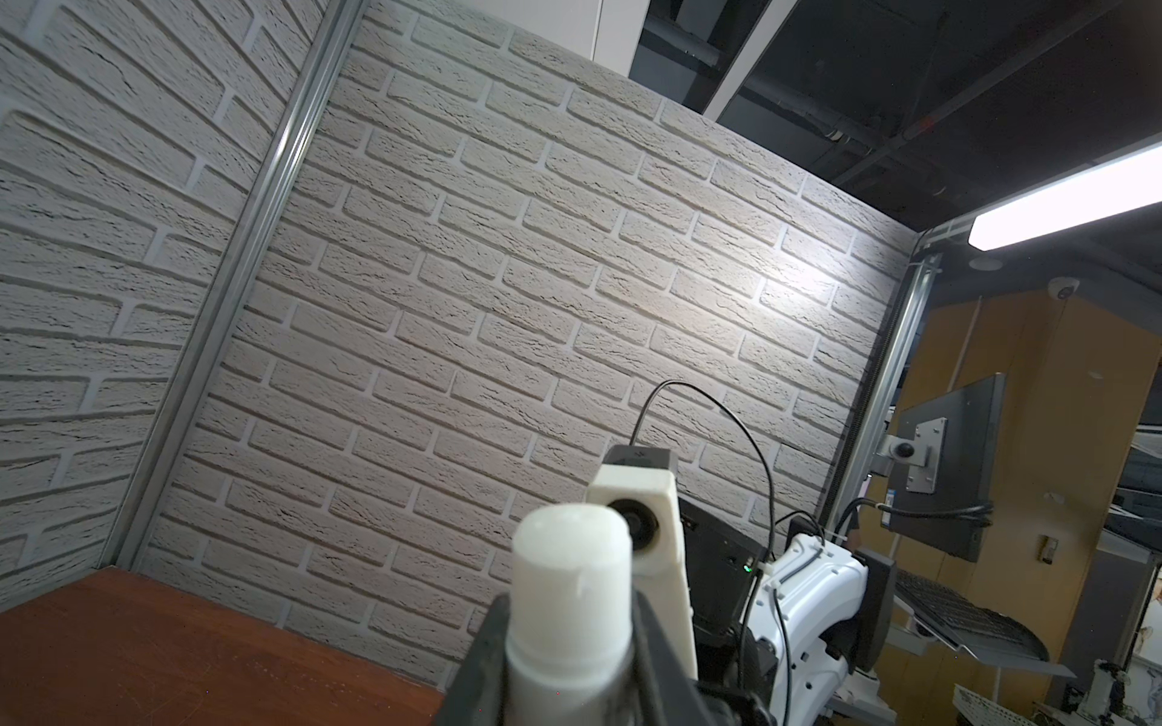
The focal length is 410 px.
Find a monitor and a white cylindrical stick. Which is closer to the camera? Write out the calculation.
Monitor: at (954, 421), depth ≈ 61.6 cm
White cylindrical stick: at (571, 624), depth ≈ 7.0 cm
Depths: 7.0 < 61.6
Closer: white cylindrical stick
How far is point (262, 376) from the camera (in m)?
0.636
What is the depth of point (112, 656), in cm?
45.9
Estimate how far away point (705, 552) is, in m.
0.224
